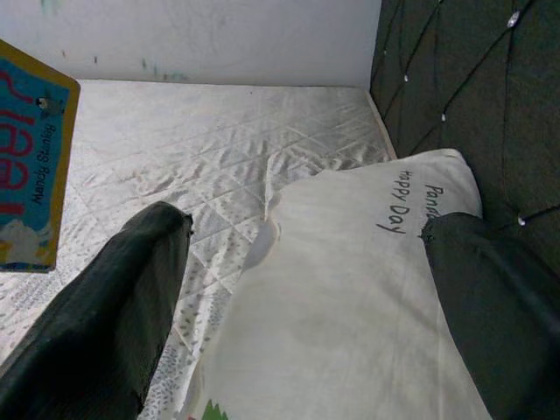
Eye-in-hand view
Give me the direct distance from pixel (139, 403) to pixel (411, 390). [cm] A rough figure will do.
24 cm
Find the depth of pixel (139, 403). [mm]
73 mm
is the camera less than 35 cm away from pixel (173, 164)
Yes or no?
no
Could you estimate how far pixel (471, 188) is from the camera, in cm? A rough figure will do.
47 cm
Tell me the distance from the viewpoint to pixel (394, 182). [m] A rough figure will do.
0.48 m
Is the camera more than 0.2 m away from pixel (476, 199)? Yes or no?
yes
